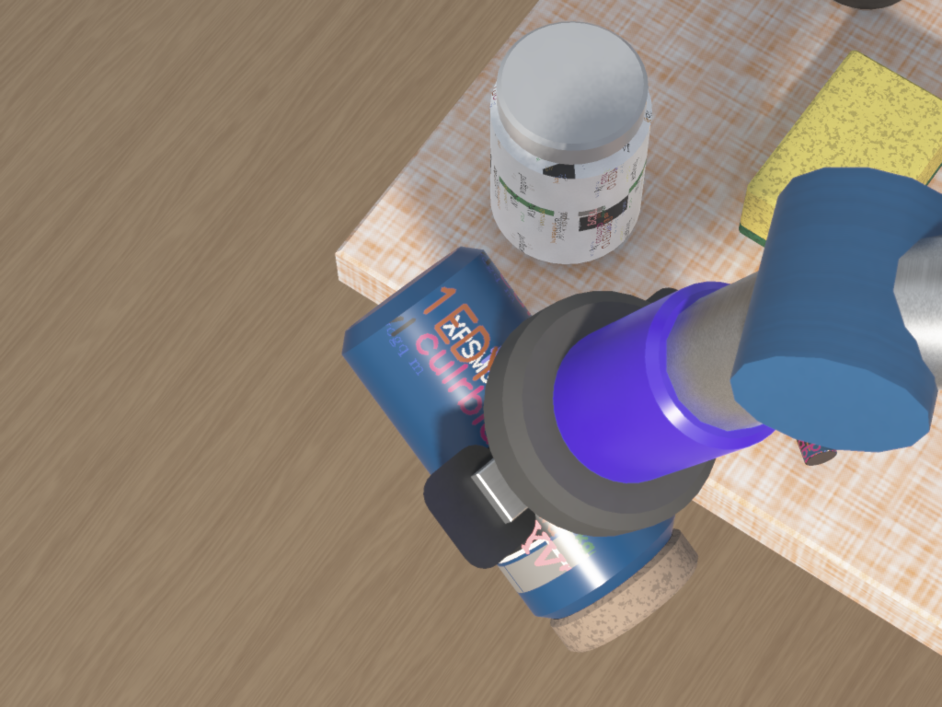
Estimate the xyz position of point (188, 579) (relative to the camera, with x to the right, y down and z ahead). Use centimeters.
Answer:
(-23.7, 19.0, 183.9)

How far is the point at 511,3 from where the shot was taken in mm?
2082

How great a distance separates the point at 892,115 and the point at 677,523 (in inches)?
37.03

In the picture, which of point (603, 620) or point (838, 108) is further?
point (838, 108)

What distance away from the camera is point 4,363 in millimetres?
1926

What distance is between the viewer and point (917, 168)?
93.7 centimetres

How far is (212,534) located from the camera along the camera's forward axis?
1856 millimetres

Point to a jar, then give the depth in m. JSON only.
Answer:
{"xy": [568, 142], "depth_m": 0.874}

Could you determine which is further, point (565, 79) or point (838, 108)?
point (838, 108)

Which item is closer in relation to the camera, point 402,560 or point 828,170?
point 828,170

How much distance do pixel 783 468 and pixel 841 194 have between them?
0.35m

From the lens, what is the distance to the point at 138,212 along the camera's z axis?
6.527 feet

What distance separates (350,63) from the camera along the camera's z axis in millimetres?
2055

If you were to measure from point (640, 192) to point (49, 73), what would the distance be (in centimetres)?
121.9

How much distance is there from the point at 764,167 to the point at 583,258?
0.09m

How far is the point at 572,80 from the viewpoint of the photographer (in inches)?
34.88

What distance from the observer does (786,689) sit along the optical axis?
1793 mm

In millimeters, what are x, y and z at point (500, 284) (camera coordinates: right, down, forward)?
(11, -25, 786)
